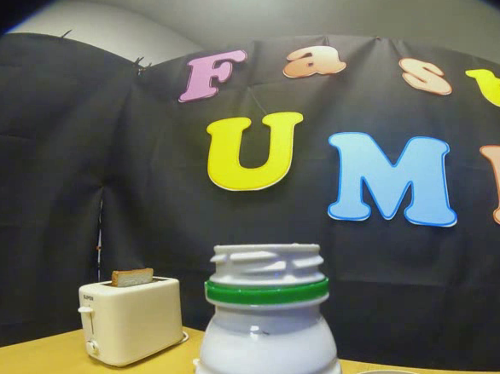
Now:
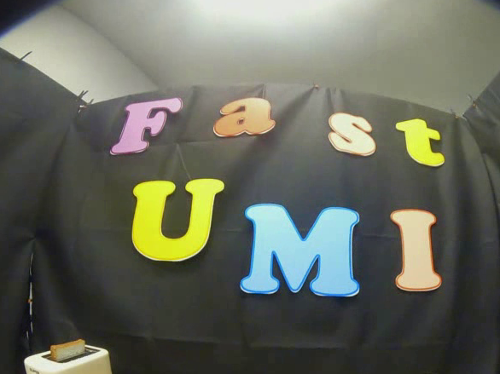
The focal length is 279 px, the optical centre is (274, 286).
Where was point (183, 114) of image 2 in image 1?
[248, 63]
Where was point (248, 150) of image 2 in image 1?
[323, 88]
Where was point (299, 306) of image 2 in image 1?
[393, 236]
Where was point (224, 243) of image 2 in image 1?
[308, 171]
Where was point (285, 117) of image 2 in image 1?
[354, 61]
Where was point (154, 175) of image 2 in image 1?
[228, 114]
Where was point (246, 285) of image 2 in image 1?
[334, 212]
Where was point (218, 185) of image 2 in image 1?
[297, 116]
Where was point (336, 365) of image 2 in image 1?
[432, 306]
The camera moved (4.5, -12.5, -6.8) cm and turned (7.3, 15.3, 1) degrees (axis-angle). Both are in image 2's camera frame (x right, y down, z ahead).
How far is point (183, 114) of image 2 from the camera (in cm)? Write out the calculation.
Same point in image 1: (248, 63)
Lens distortion: too large to triangulate
Depth ≈ 86.4 cm
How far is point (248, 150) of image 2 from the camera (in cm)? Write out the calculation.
Same point in image 1: (323, 88)
Lens distortion: too large to triangulate
Depth ≈ 83.1 cm
